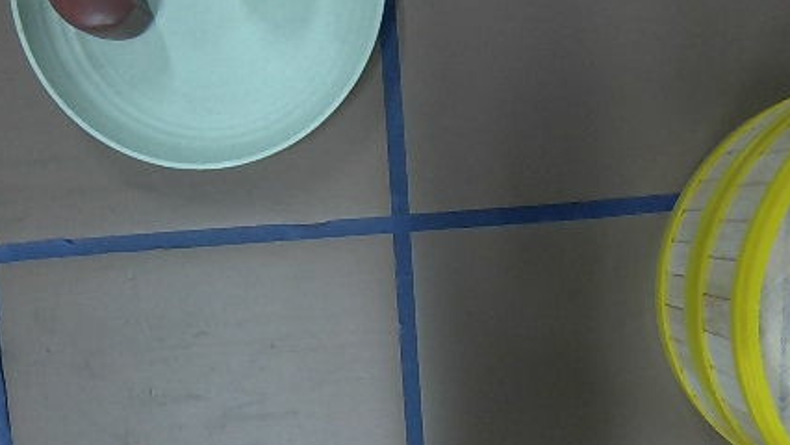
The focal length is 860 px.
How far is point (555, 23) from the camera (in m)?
0.474
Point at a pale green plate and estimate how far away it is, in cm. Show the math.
Position in the image: (236, 71)
Edge pixels: (13, 15), (381, 15)
Apparent size = 381 - 13 = 368 px
Actual size ≈ 19.6 cm
Depth = focal length · actual size / apparent size = 860 · 19.6 / 368 = 45.8 cm
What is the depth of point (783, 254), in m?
0.398
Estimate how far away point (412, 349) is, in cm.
49.6
